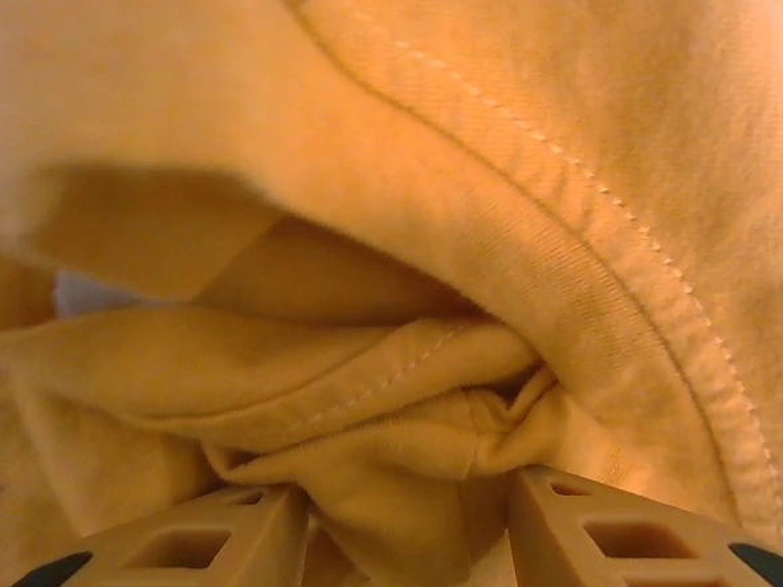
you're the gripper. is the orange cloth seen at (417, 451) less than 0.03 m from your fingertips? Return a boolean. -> True
